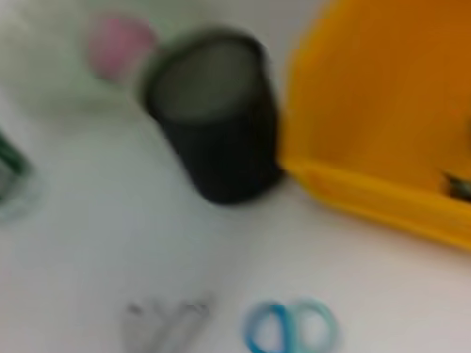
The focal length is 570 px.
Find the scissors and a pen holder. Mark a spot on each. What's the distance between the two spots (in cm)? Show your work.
Scissors: at (288, 338), depth ≈ 33.4 cm
Pen holder: at (213, 126), depth ≈ 33.6 cm
Difference in the image plane ≈ 13.1 cm
Depth difference = 33.6 − 33.4 = 0.2 cm
Distance = √(difference in the image plane² + depth difference²) = √(13.1² + 0.2²) = 13.1 cm
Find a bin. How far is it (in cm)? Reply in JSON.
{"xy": [397, 97], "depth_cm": 41.5}
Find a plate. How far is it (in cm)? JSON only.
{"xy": [50, 71], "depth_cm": 54.3}
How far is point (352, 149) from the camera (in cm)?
39.8
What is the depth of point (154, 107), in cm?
35.7
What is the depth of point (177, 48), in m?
0.39
